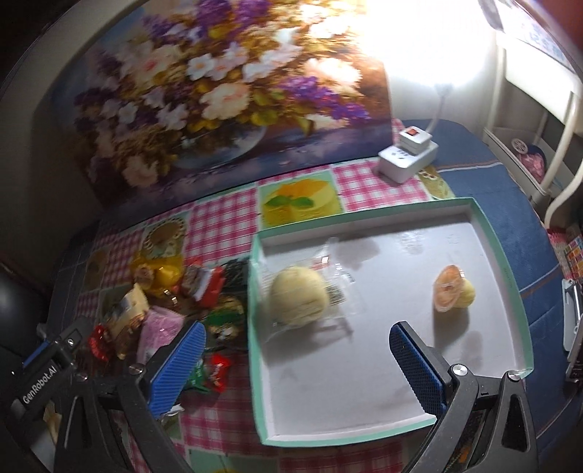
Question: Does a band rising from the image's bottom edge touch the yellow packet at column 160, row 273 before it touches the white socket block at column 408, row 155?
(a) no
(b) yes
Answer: b

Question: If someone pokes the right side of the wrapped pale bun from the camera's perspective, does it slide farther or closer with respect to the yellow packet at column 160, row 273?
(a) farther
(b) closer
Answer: b

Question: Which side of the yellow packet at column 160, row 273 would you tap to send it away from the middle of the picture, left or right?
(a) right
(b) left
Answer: a

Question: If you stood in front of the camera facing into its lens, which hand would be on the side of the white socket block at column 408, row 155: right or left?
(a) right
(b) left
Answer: b

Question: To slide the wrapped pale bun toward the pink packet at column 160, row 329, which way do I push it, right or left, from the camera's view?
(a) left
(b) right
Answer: a

